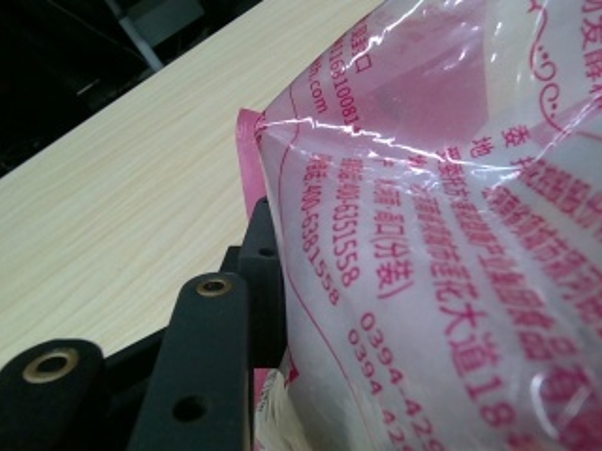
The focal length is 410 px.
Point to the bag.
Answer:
[503,233]

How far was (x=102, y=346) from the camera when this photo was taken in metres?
0.24

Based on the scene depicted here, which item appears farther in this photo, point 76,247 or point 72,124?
point 72,124

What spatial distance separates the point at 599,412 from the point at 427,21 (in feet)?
0.35

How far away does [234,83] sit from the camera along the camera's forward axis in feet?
1.21

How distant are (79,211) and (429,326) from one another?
341mm

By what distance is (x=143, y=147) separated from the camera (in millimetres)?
361

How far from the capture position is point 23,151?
1.64 meters

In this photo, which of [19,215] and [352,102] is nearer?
[352,102]

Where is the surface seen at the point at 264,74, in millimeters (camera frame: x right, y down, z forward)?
(-32, -133, 361)

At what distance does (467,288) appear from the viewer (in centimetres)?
6.8

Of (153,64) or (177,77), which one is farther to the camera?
(153,64)

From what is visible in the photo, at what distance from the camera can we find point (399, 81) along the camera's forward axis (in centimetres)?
12.5

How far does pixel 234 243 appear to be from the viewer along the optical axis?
25.2 centimetres

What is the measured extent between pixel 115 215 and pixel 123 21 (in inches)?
53.72

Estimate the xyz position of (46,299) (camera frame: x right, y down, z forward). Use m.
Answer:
(-0.176, 0.051, 0.288)

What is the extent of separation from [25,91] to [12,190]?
4.277ft

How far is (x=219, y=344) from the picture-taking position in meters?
0.07
